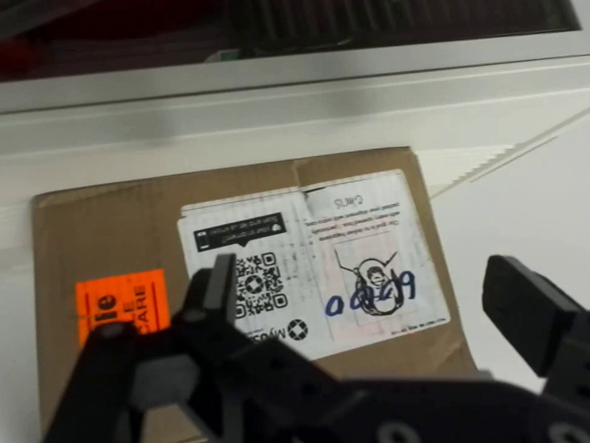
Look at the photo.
Operator: I want to know how far the point at (265, 366) is from the camera. I need it in inches.
Robot: about 3.6 inches
Operator: How far is the point at (182, 355) from me, looking through this camera in inches?
Robot: about 4.3 inches
Operator: camera distance: the point at (525, 237) less than the point at (147, 209)?
Robot: no
Operator: Depth reading at the point at (558, 411) in inches?
Robot: about 3.1 inches
Operator: which one closer to camera, the point at (141, 237) or the point at (168, 35)?
Robot: the point at (141, 237)
Operator: distance from the point at (182, 355) to the point at (525, 237) in inches?
Robot: about 22.5 inches
